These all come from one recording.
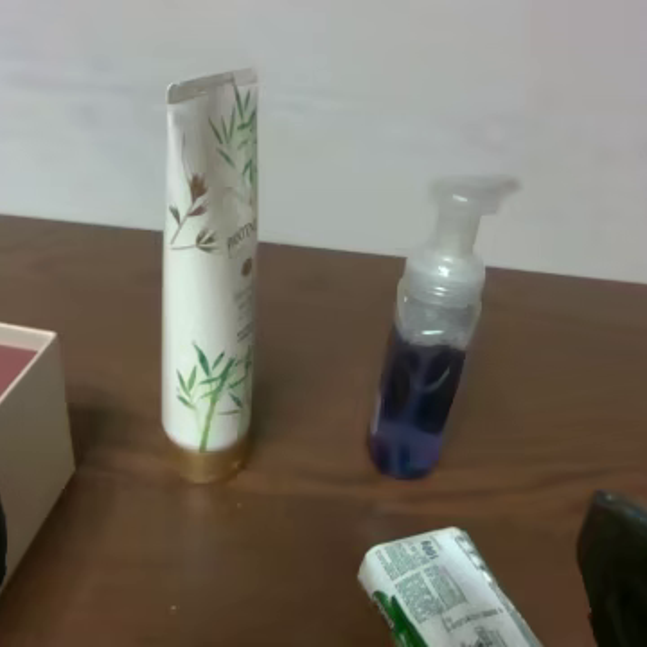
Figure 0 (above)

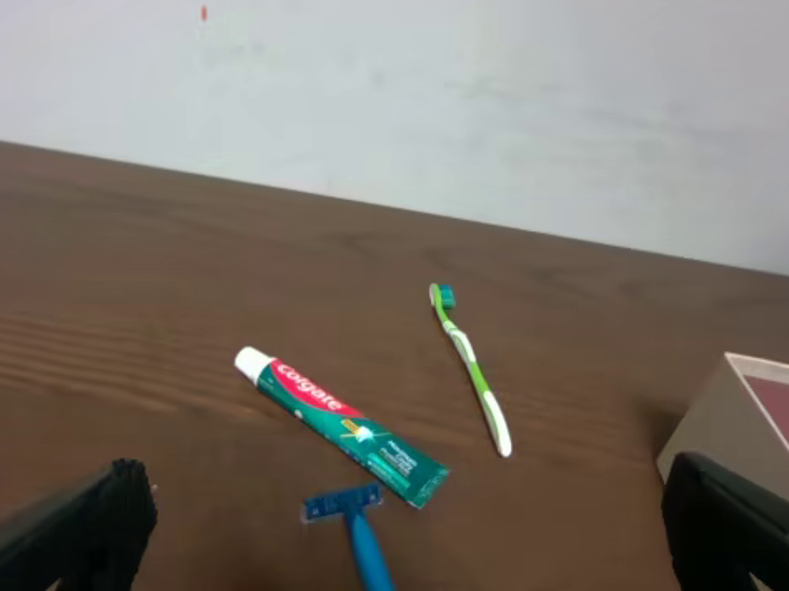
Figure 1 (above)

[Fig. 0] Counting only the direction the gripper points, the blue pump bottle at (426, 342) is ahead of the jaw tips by 19.4 centimeters.
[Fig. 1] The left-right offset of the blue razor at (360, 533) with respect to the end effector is 1.6 centimeters left.
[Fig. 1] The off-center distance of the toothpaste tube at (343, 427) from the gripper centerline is 2.9 centimeters left.
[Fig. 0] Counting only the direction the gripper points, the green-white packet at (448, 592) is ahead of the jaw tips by 10.4 centimeters.
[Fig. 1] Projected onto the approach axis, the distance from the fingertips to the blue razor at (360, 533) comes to 10.5 centimeters.
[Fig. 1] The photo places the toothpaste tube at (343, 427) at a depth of 30.6 centimeters.
